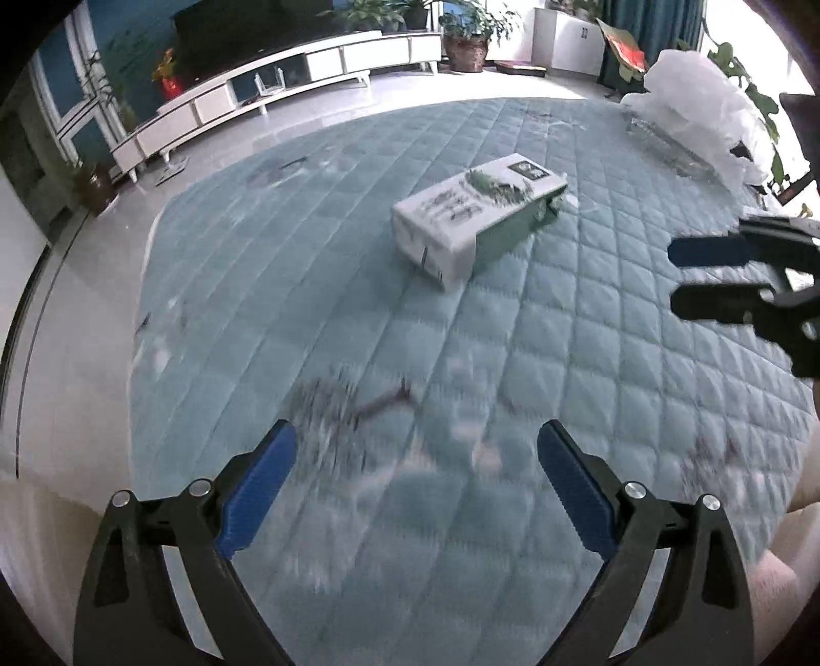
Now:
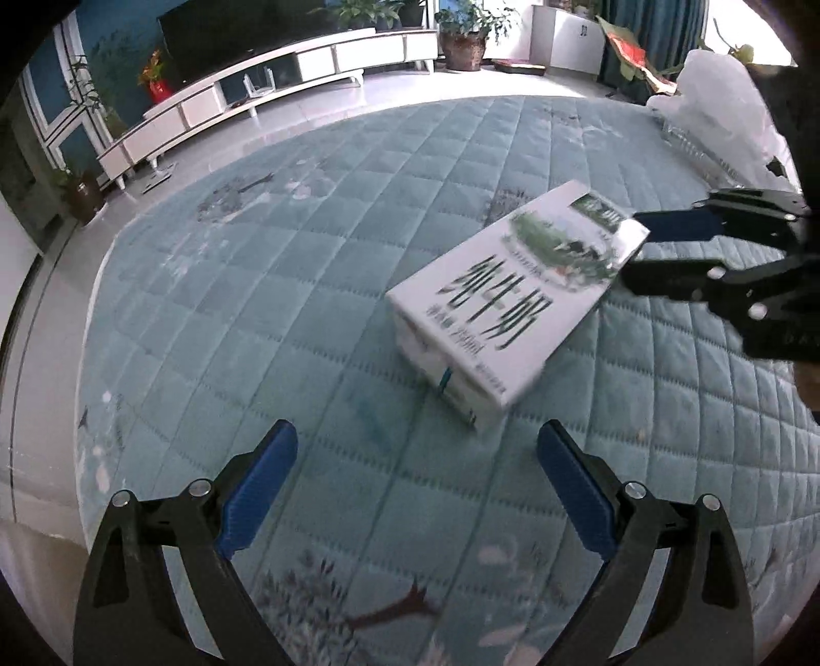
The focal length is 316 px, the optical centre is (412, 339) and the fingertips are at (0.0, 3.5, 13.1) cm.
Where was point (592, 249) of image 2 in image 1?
[516, 188]
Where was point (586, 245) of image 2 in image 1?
[513, 186]
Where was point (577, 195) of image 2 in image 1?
[516, 161]
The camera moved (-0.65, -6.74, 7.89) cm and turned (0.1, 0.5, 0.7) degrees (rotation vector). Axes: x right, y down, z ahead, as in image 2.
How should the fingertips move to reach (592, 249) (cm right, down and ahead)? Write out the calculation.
In image 1: (516, 188)
Lens distortion: too large to triangulate
Depth ≈ 11.3 cm
Right of the camera ≈ 7.6 cm
Down from the camera ≈ -3.8 cm
From the fingertips = (right, down, depth) - fingertips = (7.6, -3.8, 11.3) - (0.0, 3.5, 13.1) = (7.6, -7.3, -1.8) cm
Would the fingertips close on that exact spot? no
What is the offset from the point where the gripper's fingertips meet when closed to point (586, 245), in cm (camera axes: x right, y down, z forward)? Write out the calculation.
In image 1: (513, 186)
Lens distortion: large, but it mostly cancels out here
With the camera's turn undone = (513, 186) rotated by (-0.1, -0.5, -0.7) degrees = (508, 186)
Disparity in x = 508 - 586 = -78 px
Pixels from centre = 508 - 412 = 96 px
Depth = (focal length × move right - pixels from centre × move ahead) / disparity = (316 × (-0.65) - 96 × 7.89) / (-78) = (-205.4 - 757.44) / (-78) = -962.84 / (-78) = 12.3 cm
Right of the camera ≈ 7.9 cm
Down from the camera ≈ -4.3 cm
From the fingertips = (right, down, depth) - fingertips = (7.9, -4.3, 12.3) - (0.0, 3.5, 13.1) = (7.9, -7.8, -0.8) cm
Would the fingertips close on that exact spot? no
